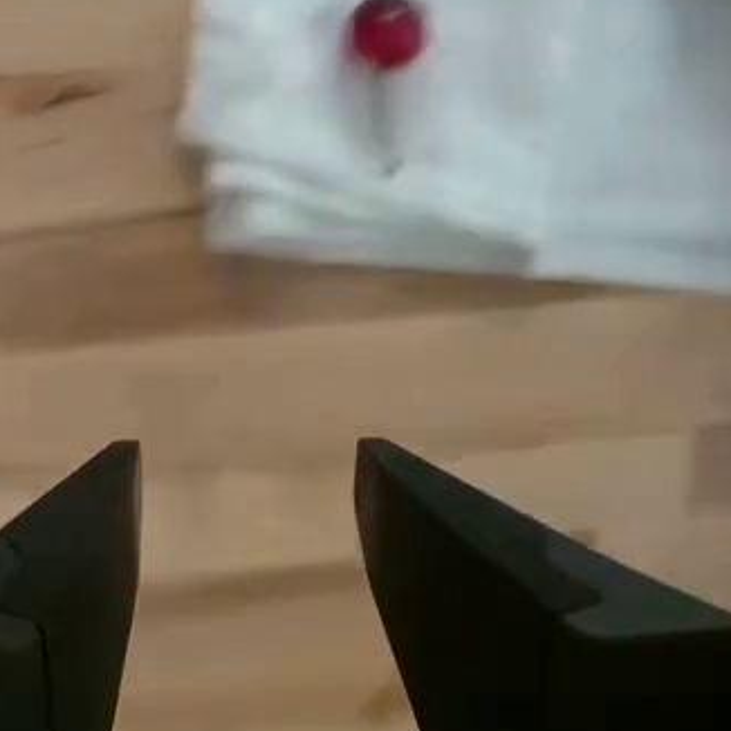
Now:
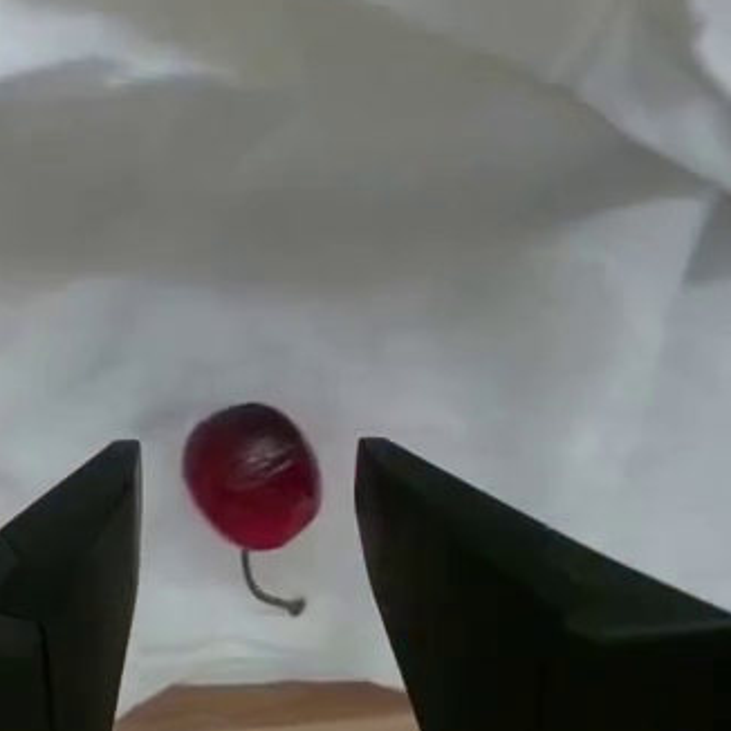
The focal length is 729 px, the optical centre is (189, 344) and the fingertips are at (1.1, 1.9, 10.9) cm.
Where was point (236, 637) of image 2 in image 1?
[353, 191]
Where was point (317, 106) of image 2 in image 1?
out of view
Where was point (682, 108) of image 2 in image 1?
out of view
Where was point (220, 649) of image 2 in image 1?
[342, 201]
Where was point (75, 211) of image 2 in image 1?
out of view
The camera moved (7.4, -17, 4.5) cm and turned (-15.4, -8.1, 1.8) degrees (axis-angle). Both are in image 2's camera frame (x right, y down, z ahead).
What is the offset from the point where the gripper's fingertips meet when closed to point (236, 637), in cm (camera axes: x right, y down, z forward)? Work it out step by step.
In image 1: (353, 191)
Lens distortion: small
With the camera's turn undone = (353, 191) rotated by (15.4, 8.1, -1.8) degrees = (481, -53)
Parallax in y = -53 - 637 = -690 px
Pixels from centre = -53 - 344 = -397 px
Depth = (focal length * move down - pixels from centre * move ahead) / parallax = (729 * (-17) - (-397) * 4.5) / (-690) = (-12393 - (-1786.5)) / (-690) = -10606.5 / (-690) = 15.4 cm
Right of the camera = (x - centre x) * depth / focal length = (236 - 189) * 15.4 / 729 = 1.0 cm
Down from the camera = (y - centre y) * depth / focal length = (637 - 344) * 15.4 / 729 = 6.2 cm
Offset = (right, down, depth) - fingertips = (1.0, 6.2, 15.4) - (1.1, 1.9, 10.9) = (-0.1, 4.3, 4.5) cm
If I closed now, would that point be between the fingertips? no
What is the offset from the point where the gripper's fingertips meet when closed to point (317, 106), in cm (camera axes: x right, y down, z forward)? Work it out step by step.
In image 1: out of view, so can't triangulate
Depth by eye ≈ 10.6 cm
Right of the camera = (x - centre x) * depth / focal length = (317 - 189) * 10.6 / 729 = 1.9 cm
Down from the camera = (y - centre y) * depth / focal length = (106 - 344) * 10.6 / 729 = -3.5 cm
Offset = (right, down, depth) - fingertips = (1.9, -3.5, 10.6) - (1.1, 1.9, 10.9) = (0.8, -5.4, -0.3) cm
If I closed now, would that point be between the fingertips? no
